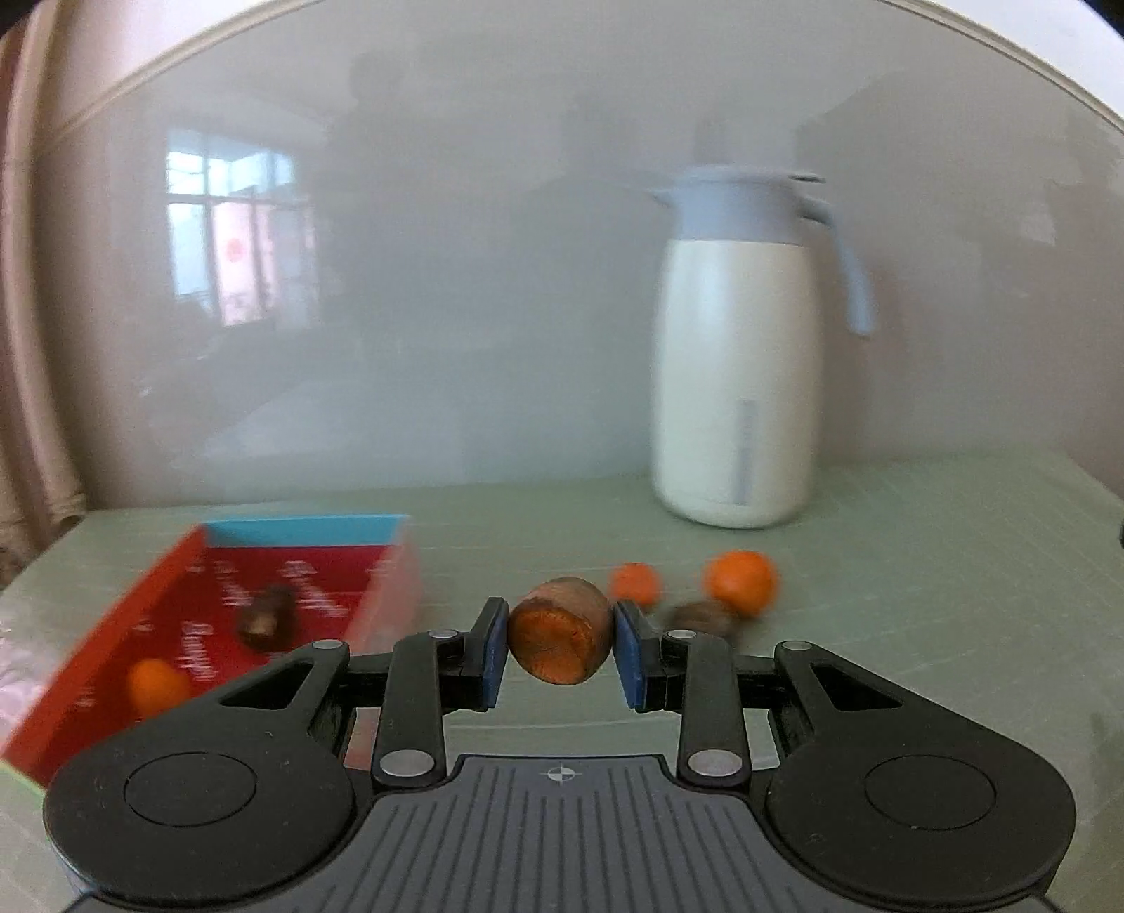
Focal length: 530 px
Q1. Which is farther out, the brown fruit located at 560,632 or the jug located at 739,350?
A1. the jug

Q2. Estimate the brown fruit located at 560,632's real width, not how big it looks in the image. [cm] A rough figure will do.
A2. 3 cm

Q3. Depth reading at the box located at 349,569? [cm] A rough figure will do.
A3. 32 cm

